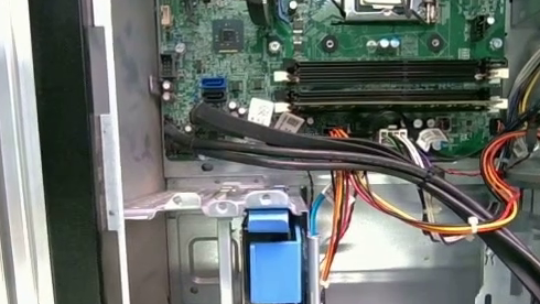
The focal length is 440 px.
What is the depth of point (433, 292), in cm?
34.6
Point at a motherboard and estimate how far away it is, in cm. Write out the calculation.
Location: (366, 35)
Edges: (160, 45), (504, 45)
Apparent span = 504 - 160 = 344 px
True span ≈ 24.3 cm
Distance = focal length × true span / apparent span = 440 × 24.3 / 344 = 31.1 cm
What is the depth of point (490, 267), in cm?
28.4
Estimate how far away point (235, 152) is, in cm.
25.0
